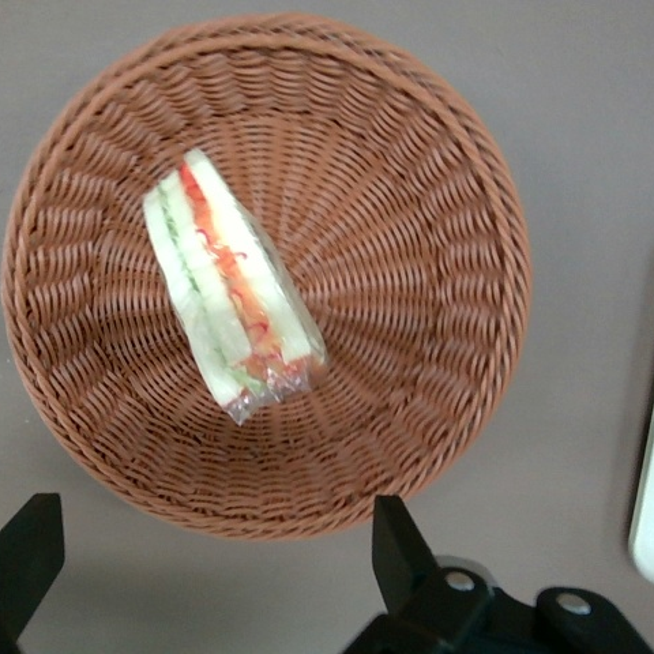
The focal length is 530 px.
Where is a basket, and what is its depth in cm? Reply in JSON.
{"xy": [371, 173], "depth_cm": 31.6}
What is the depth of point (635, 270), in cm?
34.4
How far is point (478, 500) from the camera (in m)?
0.376
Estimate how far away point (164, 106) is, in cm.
29.2
